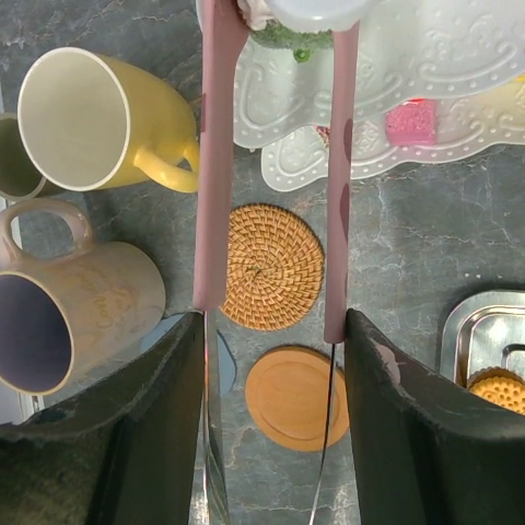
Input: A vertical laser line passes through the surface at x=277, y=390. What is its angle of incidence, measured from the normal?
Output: Approx. 2°
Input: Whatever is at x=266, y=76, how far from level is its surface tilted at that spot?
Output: Approx. 8°
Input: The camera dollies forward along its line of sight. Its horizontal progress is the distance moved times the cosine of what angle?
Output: Approx. 66°
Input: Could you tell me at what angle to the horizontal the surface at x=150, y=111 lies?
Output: Approx. 87°
